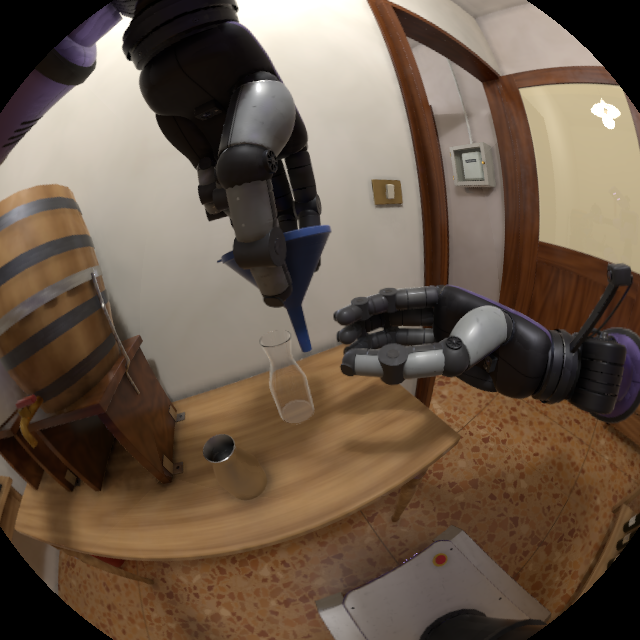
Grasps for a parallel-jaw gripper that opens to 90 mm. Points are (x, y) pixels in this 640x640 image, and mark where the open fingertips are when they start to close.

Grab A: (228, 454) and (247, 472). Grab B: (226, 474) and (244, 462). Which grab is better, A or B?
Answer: A

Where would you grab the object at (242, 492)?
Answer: [[211, 478], [251, 450]]

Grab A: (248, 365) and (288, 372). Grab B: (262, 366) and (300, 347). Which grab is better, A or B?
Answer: B

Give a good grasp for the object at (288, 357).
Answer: [[263, 360], [298, 354]]

